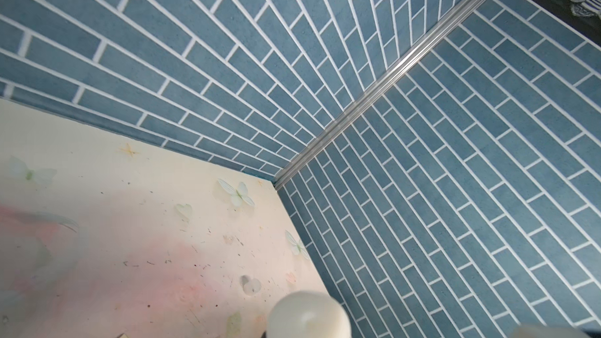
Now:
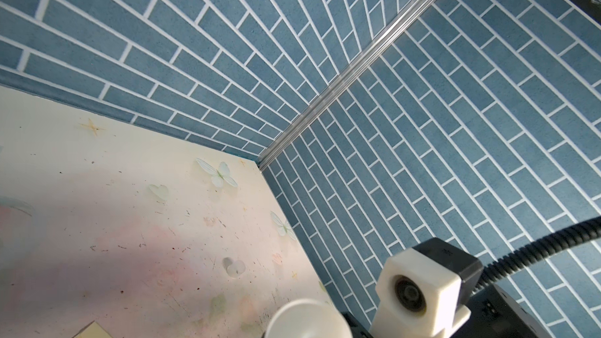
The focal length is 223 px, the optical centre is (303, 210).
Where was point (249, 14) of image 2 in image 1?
[273, 51]
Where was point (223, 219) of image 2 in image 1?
[240, 238]
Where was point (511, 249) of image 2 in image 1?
[533, 277]
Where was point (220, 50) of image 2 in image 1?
[246, 82]
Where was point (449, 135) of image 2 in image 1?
[464, 161]
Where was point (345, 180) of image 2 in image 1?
[359, 202]
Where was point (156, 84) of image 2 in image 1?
[187, 112]
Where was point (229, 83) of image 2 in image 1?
[252, 110]
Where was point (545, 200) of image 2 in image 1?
[567, 228]
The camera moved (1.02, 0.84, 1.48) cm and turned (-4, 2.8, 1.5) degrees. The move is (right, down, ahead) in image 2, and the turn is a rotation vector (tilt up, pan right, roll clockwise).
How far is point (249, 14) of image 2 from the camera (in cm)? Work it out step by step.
In image 1: (273, 51)
Lens distortion: small, but non-square pixels can throw off triangulation
Depth by eye ≈ 41.5 cm
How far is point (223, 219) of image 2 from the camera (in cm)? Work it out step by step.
In image 1: (240, 238)
Lens distortion: small
Without the rotation = (240, 238) rotated by (4, -2.8, -1.5) degrees = (229, 224)
Parallax in x = 229 − 223 = 6 px, too small to triangulate
Depth by eye ≈ 49.4 cm
